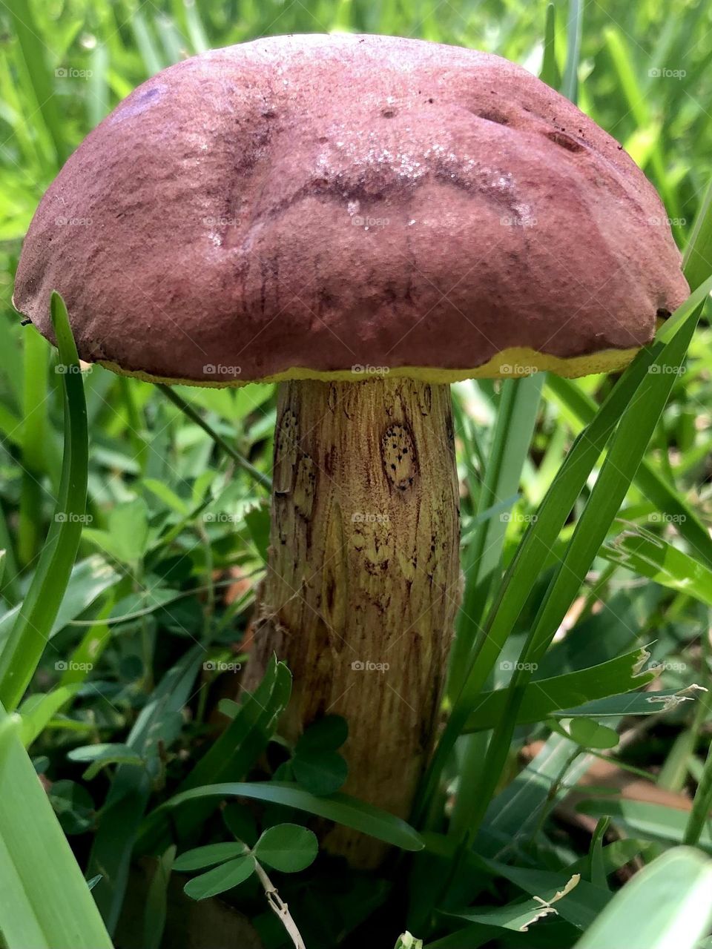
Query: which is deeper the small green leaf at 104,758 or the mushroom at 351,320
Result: The small green leaf.
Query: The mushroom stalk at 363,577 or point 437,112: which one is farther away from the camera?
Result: The mushroom stalk at 363,577.
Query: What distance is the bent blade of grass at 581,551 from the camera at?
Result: ~15.7 cm.
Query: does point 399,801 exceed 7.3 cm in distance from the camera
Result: Yep.
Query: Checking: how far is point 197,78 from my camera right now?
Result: ~15.2 cm.
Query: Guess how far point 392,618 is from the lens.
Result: ~17.1 cm.
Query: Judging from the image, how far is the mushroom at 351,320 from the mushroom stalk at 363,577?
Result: ~5.0 cm.
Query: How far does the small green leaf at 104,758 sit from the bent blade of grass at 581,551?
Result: ~7.8 cm.
